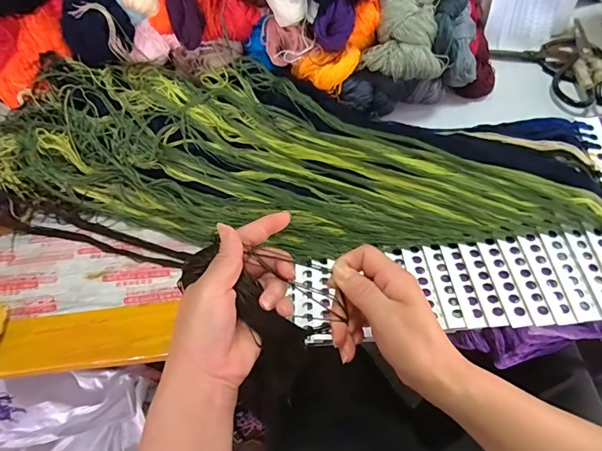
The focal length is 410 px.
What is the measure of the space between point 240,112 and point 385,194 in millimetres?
225

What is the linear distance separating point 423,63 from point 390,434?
1.602ft

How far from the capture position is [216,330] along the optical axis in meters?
0.295

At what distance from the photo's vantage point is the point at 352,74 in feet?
1.872

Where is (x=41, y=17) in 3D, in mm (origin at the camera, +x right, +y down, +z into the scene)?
(-334, -269, 555)

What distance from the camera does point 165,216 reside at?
545 mm

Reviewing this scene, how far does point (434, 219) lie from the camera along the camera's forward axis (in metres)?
0.454

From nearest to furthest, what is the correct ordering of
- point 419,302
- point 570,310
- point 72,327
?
point 419,302 → point 570,310 → point 72,327

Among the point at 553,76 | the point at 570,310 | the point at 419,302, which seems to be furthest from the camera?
the point at 553,76

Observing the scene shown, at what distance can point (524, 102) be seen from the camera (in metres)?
0.625

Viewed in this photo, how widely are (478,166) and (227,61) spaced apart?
14.16 inches

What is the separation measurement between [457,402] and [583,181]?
0.302m

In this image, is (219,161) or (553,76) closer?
(219,161)

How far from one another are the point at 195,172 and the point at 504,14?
55.1cm

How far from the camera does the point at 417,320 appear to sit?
0.947ft

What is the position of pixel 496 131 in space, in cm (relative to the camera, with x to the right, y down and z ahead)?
(23.8, -11.5, 48.3)

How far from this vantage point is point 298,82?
573mm

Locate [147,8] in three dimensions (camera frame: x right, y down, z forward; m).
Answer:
(-0.184, -0.263, 0.510)

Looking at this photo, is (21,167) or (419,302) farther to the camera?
(21,167)

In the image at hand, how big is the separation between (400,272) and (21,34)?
57.8 centimetres

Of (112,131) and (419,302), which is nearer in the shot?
(419,302)

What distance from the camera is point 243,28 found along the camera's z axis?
543 millimetres

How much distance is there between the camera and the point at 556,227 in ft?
1.385
